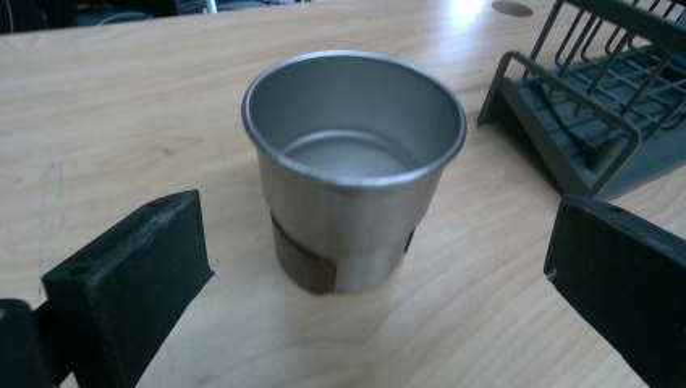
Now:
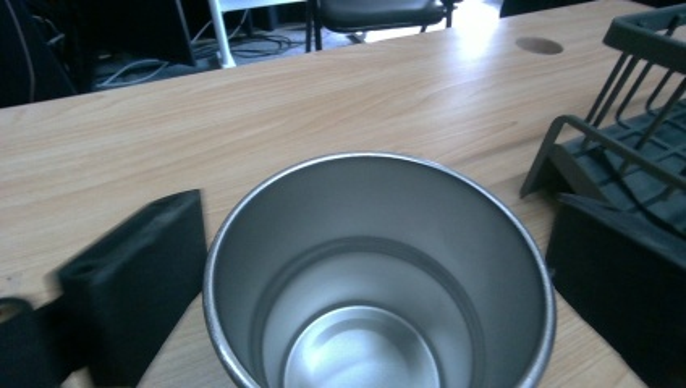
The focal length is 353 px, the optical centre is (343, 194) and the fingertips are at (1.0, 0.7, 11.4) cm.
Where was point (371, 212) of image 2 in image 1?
[353, 101]
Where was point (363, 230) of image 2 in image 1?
[347, 116]
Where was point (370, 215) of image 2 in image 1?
[353, 104]
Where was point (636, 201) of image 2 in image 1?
[561, 123]
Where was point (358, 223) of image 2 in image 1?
[343, 110]
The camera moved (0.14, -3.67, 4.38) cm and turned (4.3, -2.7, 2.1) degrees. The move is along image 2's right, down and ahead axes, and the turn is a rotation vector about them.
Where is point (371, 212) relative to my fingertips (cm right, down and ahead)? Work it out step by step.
Same point in image 1: (353, 101)
Lens distortion: small
With the camera's turn undone = (353, 101) rotated by (-4.3, 2.7, -2.1) degrees = (366, 128)
Disparity in y = 128 - 212 = -84 px
Pixels from centre = 128 - 194 = -66 px
Depth = (focal length * move down - pixels from centre * move ahead) / disparity = (353 * (-3.67) - (-66) * 4.38) / (-84) = (-1295.51 - (-289.08)) / (-84) = -1006.43 / (-84) = 12.0 cm
Right of the camera = (x - centre x) * depth / focal length = (371 - 343) * 12.0 / 353 = 1.0 cm
Down from the camera = (y - centre y) * depth / focal length = (212 - 194) * 12.0 / 353 = 0.6 cm
Offset = (right, down, depth) - fingertips = (1.0, 0.6, 12.0) - (1.0, 0.7, 11.4) = (0.0, -0.1, 0.6) cm
Between the fingers? maybe
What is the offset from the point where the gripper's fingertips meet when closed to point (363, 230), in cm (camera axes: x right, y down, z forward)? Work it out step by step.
Same point in image 1: (347, 116)
Lens distortion: small
With the camera's turn undone = (347, 116) rotated by (-4.3, 2.7, -2.1) degrees = (361, 143)
Disparity in y = 143 - 230 = -87 px
Pixels from centre = 143 - 194 = -51 px
Depth = (focal length * move down - pixels from centre * move ahead) / disparity = (353 * (-3.67) - (-51) * 4.38) / (-87) = (-1295.51 - (-223.38)) / (-87) = -1072.13 / (-87) = 12.3 cm
Right of the camera = (x - centre x) * depth / focal length = (363 - 343) * 12.3 / 353 = 0.7 cm
Down from the camera = (y - centre y) * depth / focal length = (230 - 194) * 12.3 / 353 = 1.3 cm
Offset = (right, down, depth) - fingertips = (0.7, 1.3, 12.3) - (1.0, 0.7, 11.4) = (-0.3, 0.6, 0.9) cm
Between the fingers? maybe
